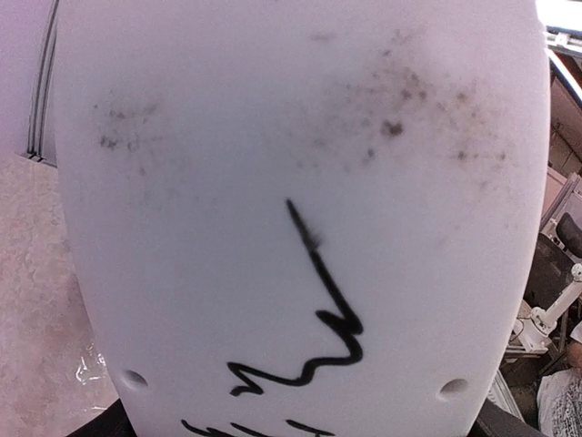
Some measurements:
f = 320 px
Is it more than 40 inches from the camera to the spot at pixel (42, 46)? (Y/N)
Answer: N.
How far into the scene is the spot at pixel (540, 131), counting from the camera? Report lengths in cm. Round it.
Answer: Approx. 4 centimetres.
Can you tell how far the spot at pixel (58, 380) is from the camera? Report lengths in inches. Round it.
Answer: Approx. 12 inches.
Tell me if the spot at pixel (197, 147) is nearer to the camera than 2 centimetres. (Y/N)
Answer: N.
